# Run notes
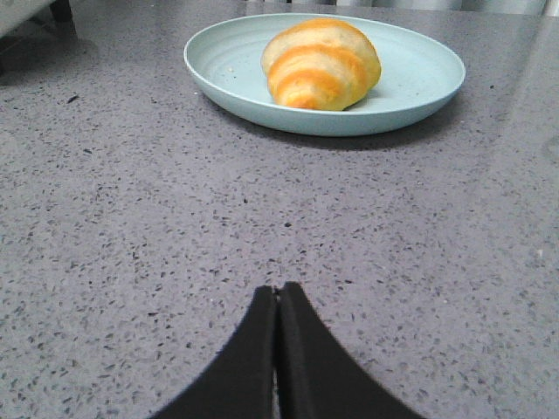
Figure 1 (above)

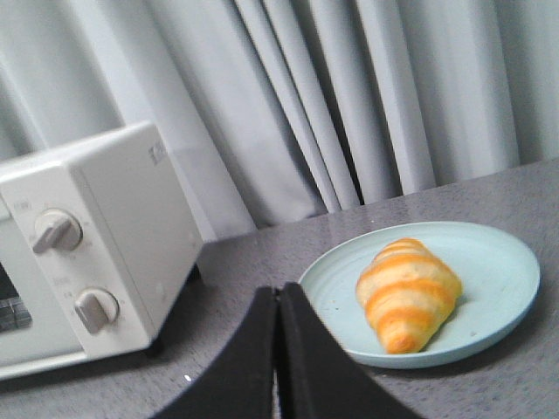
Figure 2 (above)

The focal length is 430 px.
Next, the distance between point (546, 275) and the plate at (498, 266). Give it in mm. About 36 mm.
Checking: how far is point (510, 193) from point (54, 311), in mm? The distance is about 508 mm.
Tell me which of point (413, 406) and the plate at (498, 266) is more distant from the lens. the plate at (498, 266)
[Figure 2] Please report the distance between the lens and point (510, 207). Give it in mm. Around 488 mm.
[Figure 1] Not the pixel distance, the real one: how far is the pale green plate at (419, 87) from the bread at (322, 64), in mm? It's about 100 mm.
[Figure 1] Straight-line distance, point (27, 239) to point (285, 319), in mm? roughly 149 mm
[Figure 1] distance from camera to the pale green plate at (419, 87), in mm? Roughly 332 mm from the viewpoint.
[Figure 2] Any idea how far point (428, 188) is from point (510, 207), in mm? Just about 148 mm.
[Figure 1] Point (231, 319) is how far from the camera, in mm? It's about 162 mm away.
